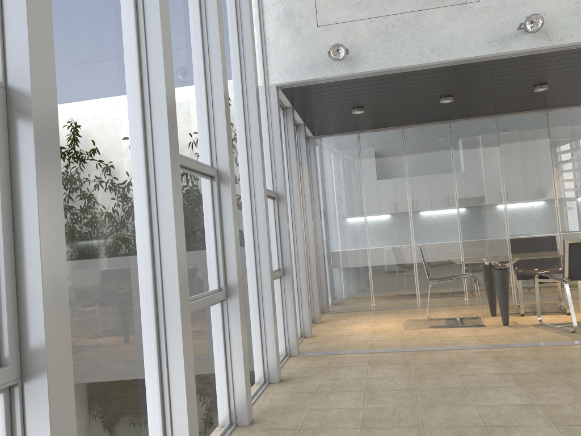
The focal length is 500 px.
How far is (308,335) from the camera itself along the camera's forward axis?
5812mm

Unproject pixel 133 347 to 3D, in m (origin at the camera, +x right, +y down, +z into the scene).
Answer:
(-0.64, 0.53, 2.04)

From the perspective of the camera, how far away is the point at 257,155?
4105 millimetres

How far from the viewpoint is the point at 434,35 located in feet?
15.7

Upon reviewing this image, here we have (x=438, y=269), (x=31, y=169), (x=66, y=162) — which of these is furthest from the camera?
(x=438, y=269)

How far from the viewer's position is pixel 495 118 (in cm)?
730

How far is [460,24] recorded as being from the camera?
15.5 feet

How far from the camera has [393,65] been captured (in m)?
4.83

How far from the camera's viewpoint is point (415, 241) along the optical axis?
7.45 m

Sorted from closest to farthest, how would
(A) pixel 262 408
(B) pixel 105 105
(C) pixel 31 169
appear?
(C) pixel 31 169, (B) pixel 105 105, (A) pixel 262 408

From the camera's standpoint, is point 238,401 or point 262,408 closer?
point 238,401

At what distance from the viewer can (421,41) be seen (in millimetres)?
4793

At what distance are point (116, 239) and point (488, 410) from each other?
2.42m

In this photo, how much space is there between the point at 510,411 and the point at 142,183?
97.7 inches

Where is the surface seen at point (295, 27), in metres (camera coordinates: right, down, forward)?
(0.05, -1.90, 5.02)

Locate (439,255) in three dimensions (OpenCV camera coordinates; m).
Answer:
(2.18, 0.55, 7.35)

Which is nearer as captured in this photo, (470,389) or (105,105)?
(105,105)

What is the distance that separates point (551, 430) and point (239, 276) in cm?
195

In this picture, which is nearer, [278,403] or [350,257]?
[278,403]

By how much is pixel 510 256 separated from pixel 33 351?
561 cm

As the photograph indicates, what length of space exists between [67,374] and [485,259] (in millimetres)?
5189

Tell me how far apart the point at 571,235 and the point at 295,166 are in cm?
411

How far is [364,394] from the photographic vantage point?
3553 mm
